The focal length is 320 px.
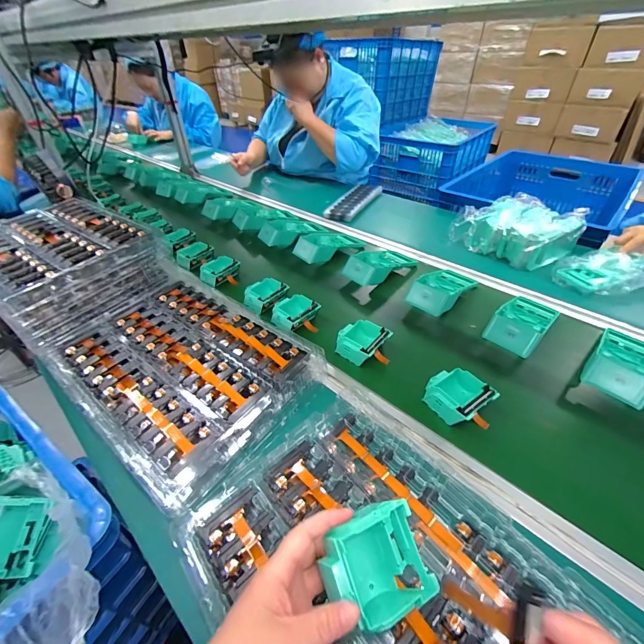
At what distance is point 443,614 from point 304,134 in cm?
142.3

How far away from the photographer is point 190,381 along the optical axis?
0.47m

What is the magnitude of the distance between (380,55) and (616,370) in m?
1.97

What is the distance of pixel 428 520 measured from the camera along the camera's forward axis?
0.36m

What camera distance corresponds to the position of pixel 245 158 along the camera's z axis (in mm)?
1217

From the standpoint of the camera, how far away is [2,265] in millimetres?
560

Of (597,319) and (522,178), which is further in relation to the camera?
(522,178)

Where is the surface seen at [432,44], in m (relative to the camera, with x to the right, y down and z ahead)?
(0.689, -1.729, 2.023)

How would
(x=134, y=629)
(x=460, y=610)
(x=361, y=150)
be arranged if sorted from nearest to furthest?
1. (x=460, y=610)
2. (x=134, y=629)
3. (x=361, y=150)

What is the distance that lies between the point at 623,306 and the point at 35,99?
1.70m

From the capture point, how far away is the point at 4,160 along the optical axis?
1.06 meters

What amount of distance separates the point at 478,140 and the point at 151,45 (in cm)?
164.9

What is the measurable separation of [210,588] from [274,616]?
11.7cm

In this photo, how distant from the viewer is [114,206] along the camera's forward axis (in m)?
1.05

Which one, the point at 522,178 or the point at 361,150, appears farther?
the point at 522,178

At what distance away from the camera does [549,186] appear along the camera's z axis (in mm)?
1467

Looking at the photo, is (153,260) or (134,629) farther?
(153,260)

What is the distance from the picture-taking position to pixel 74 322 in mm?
551

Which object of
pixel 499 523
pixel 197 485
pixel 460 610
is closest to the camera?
pixel 460 610

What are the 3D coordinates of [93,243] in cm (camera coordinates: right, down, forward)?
(-43.3, -15.0, 61.6)

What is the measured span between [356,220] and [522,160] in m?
1.00

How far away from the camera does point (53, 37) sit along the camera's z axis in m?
0.75

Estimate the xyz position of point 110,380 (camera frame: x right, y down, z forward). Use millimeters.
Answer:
(-303, 85, 466)
